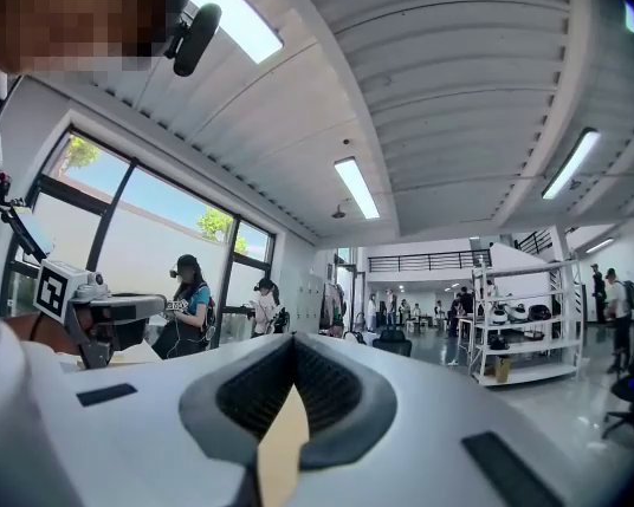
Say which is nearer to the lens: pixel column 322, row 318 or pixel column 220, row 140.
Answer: It's pixel column 220, row 140.
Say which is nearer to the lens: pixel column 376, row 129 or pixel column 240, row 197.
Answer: It's pixel column 376, row 129.
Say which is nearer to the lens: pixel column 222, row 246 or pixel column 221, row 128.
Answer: It's pixel column 221, row 128.
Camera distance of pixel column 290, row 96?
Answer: Looks like 1.18 metres.
